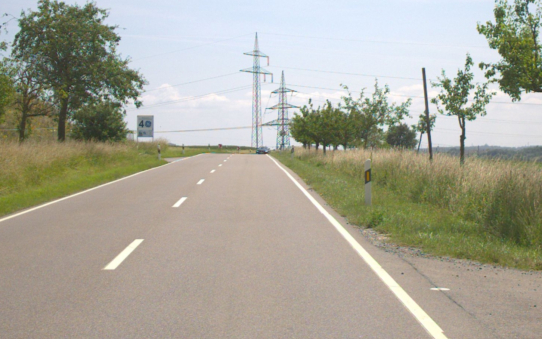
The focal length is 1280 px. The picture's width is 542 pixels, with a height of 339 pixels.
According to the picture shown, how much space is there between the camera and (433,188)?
29.7 m

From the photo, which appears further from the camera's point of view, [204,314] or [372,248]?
[372,248]

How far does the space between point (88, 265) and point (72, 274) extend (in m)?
1.08

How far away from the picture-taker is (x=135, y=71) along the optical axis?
62.3m

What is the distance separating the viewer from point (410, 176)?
116 ft

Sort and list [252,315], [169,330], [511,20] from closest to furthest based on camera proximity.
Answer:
1. [169,330]
2. [252,315]
3. [511,20]

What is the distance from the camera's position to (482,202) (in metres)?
23.8

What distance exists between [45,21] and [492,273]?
157 ft

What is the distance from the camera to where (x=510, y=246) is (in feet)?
58.1

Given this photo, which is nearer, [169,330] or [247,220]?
[169,330]

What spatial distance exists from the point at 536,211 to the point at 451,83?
1317cm

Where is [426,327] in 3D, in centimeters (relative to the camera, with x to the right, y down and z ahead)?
(124, 126, 1028)

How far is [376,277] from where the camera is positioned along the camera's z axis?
13.7m

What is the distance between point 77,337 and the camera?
9.66 meters

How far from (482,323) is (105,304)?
3351 mm

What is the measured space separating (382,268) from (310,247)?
271 centimetres

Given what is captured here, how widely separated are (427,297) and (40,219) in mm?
12579

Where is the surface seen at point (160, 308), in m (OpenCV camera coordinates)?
(-0.98, 1.23, 11.34)

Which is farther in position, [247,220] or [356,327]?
[247,220]

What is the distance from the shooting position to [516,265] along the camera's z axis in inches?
627

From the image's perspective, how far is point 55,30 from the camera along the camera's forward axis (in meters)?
60.5

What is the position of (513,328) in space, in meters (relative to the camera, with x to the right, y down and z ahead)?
(1.94, 1.27, 10.30)

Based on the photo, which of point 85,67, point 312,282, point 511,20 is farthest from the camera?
point 85,67
